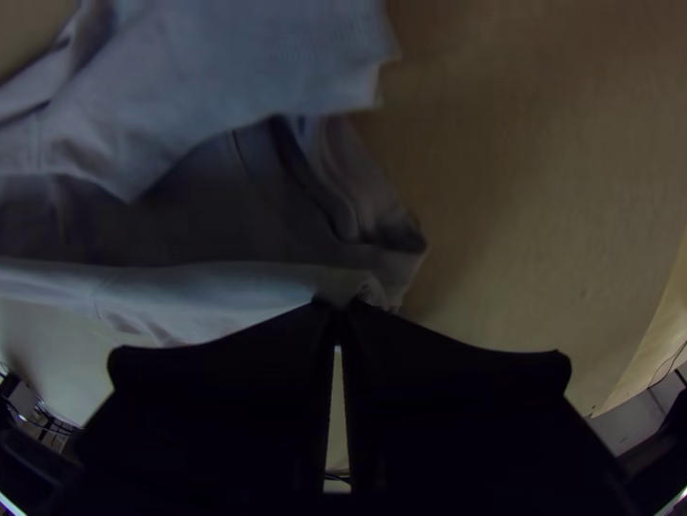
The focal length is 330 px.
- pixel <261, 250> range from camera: 6.2 in
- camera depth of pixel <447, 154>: 6.2 in
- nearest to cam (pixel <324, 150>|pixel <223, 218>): Pixel <324, 150>
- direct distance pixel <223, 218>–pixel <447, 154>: 4.6 in
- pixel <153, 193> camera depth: 5.7 in
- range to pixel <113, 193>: 5.2 in
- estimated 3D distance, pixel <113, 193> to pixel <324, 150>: 4.3 in
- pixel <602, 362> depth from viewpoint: 10.6 in
